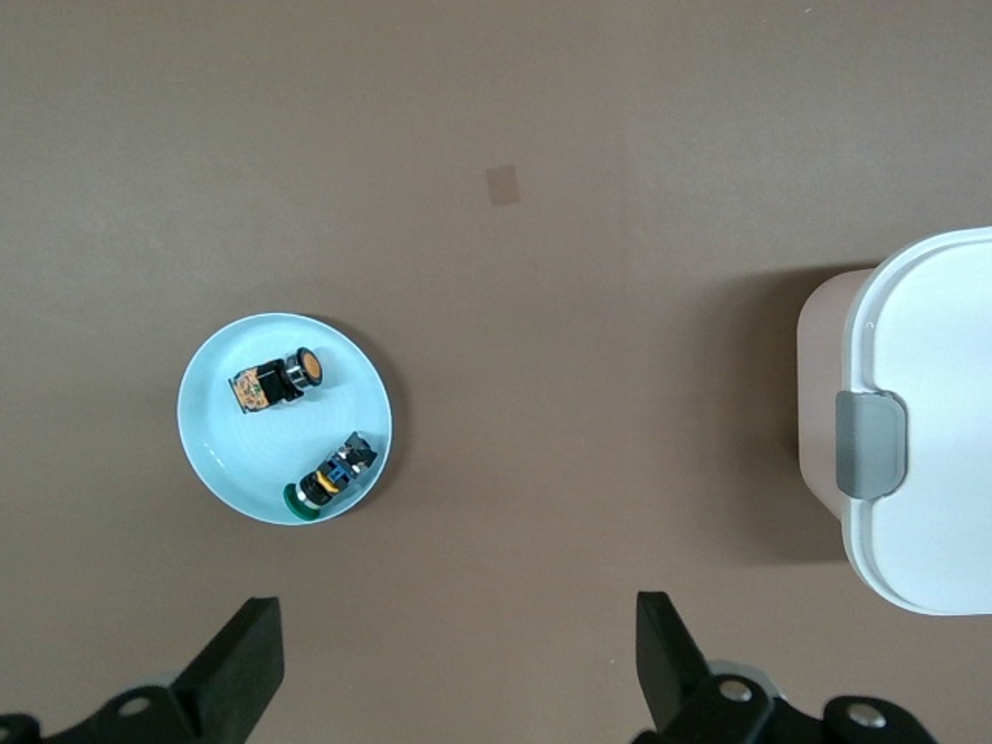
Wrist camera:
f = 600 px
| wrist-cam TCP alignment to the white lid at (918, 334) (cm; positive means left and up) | (-24.7, 7.2) |
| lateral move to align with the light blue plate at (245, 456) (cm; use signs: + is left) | 21.8 |
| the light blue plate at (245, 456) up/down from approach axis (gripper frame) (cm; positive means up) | -4.0 |
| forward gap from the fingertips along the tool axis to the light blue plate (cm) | 36.7 |
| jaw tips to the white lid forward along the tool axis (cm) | 18.2 |
